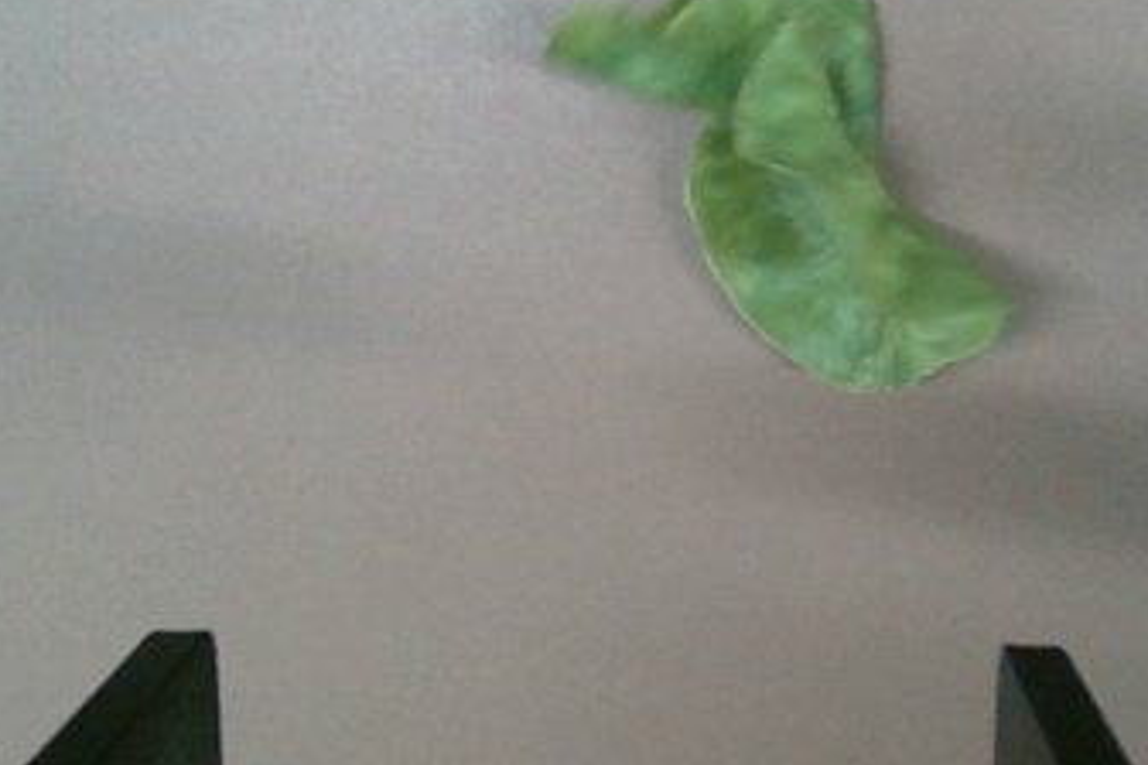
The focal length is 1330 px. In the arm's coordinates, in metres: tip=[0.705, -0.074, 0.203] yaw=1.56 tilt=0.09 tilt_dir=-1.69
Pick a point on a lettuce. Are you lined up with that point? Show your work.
Lettuce: at (801, 179)
Spot straight below the gripper: (722, 376)
Gap right in the picture ~ 0.022 m
Gap up in the picture ~ 0.055 m
Picture right, in the arm's axes = (cos(yaw), sin(yaw)) = (cos(1.56), sin(1.56)) = (0.011, 1.000)
Picture up, in the arm's axes = (-sin(yaw), cos(yaw)) = (-1.000, 0.011)
Move = gap right * picture right + gap up * picture up = 0.022 * (0.011, 1.000) + 0.055 * (-1.000, 0.011) = (-0.055, 0.023) m
Target = tip + move = (0.705, -0.074) + (-0.055, 0.023) = (0.650, -0.051) m
Length of the move = sqrt((-0.055)**2 + 0.023**2) = 0.060 m
Lined up (within 0.02 m)? 0.060 >= 0.02, so no
